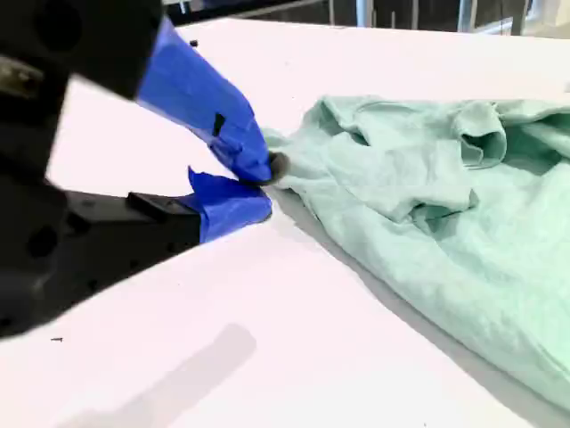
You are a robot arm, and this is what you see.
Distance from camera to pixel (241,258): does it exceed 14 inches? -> no
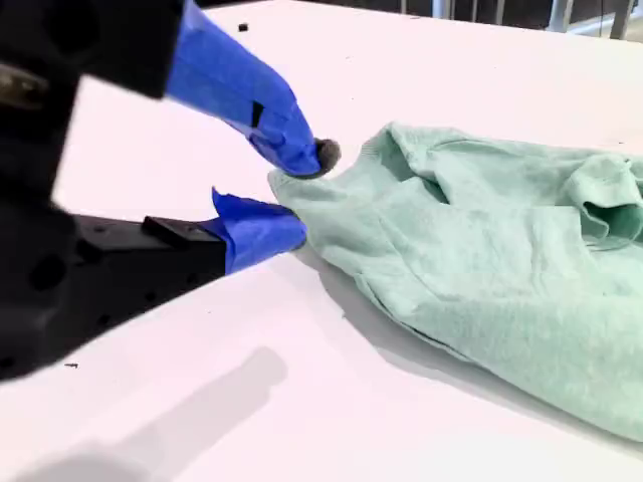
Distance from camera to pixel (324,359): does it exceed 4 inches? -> yes
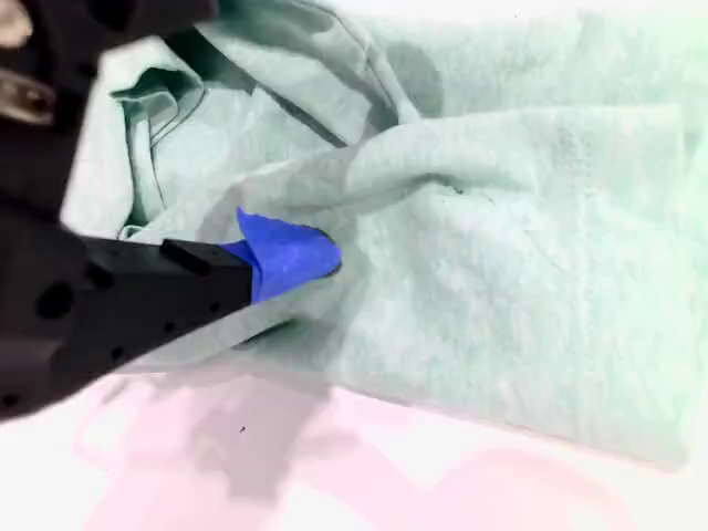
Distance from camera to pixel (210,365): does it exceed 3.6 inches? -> yes
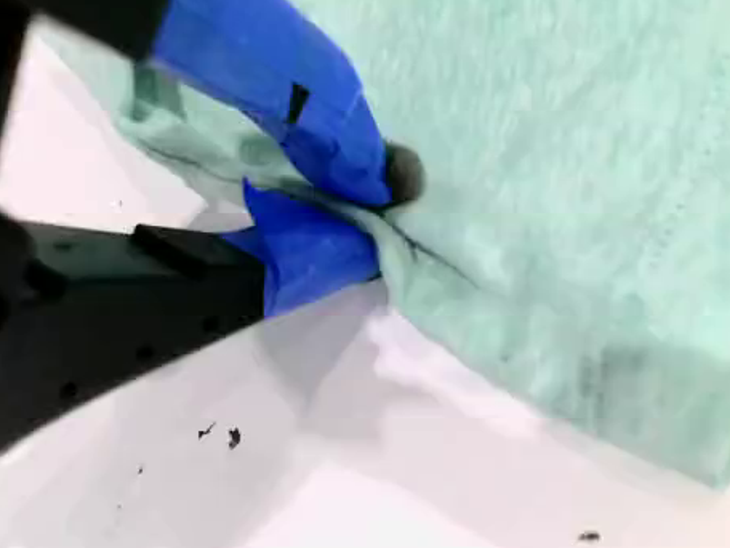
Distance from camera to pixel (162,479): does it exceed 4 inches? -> yes
